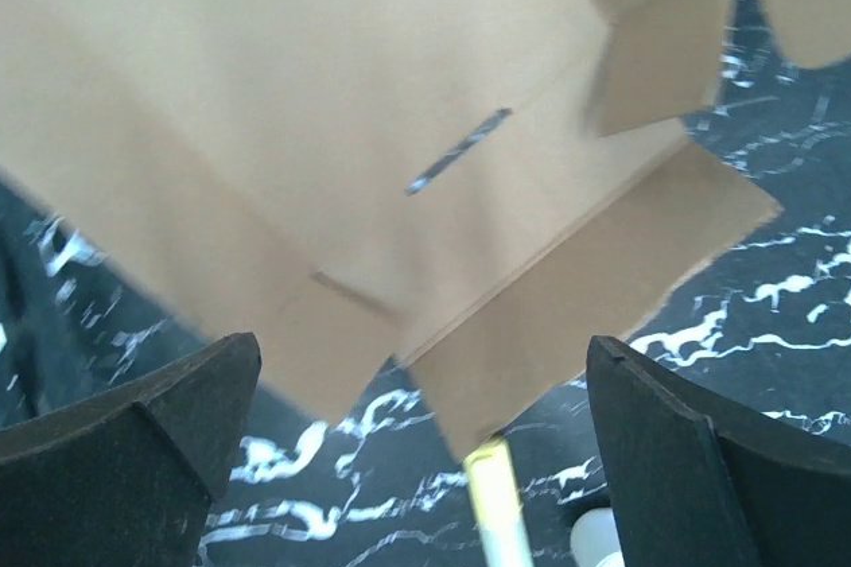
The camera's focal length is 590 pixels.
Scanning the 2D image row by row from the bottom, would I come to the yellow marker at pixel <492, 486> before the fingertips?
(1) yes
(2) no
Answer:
(1)
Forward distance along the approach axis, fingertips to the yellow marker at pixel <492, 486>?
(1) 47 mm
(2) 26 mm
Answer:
(2)
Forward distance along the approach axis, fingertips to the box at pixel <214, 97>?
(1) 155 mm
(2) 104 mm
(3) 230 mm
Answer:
(1)
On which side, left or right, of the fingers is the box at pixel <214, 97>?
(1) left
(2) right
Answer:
(1)
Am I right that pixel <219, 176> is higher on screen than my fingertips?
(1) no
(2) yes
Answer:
(2)
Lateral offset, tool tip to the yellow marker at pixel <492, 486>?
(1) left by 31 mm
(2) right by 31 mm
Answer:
(2)
